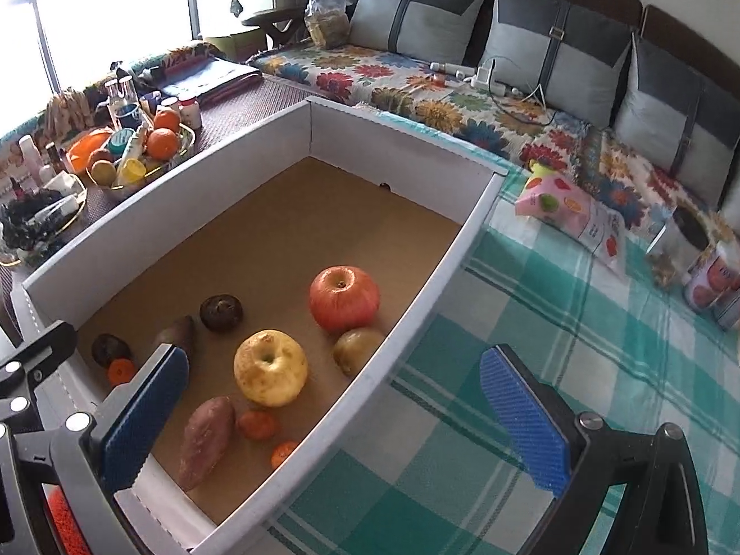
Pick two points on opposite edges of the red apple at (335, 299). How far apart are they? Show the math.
Actual size ~ 6.4 cm
Opposite edges: (309, 308), (378, 287)
Size in the image = sqrt((378 - 309)**2 + (308 - 287)**2) = 72 px
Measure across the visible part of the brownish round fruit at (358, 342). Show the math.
Actual size ~ 4.3 cm
Opposite edges: (339, 368), (370, 328)
Size in the image = sqrt((370 - 339)**2 + (368 - 328)**2) = 51 px
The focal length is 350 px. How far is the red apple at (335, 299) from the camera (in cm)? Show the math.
Depth = focal length * actual size / size in the image = 350 * 6.4 / 72 = 31.1 cm
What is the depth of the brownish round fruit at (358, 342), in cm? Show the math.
Depth = focal length * actual size / size in the image = 350 * 4.3 / 51 = 29.5 cm
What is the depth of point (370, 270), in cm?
38.5
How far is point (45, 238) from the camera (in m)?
0.44
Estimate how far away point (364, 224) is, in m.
0.43
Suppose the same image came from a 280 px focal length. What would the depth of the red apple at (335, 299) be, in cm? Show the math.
Depth = focal length * actual size / size in the image = 280 * 6.4 / 72 = 24.9 cm
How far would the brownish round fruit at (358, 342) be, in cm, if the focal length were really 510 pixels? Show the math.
Depth = focal length * actual size / size in the image = 510 * 4.3 / 51 = 43.0 cm
